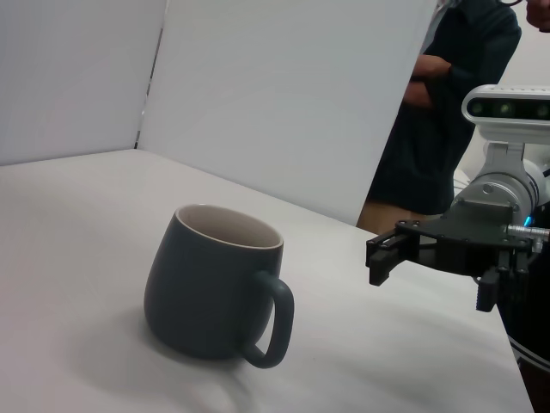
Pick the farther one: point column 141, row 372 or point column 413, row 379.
Point column 413, row 379.
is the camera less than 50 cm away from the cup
Yes.
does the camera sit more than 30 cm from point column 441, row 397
Yes.
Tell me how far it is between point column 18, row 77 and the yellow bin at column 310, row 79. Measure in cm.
Yellow bin not visible.
